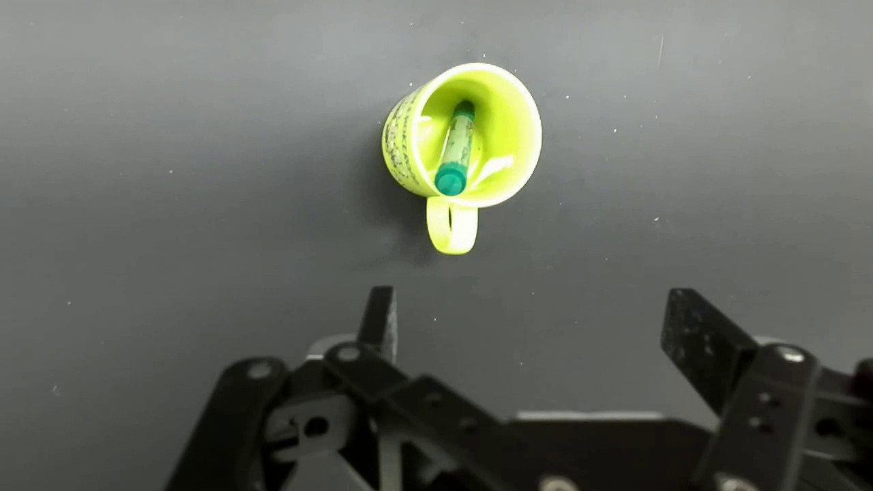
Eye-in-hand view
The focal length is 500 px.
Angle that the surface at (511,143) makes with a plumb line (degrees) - 0 degrees
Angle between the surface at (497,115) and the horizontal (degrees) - 88 degrees
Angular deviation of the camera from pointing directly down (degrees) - 20 degrees
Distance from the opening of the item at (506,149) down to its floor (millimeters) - 92 millimeters
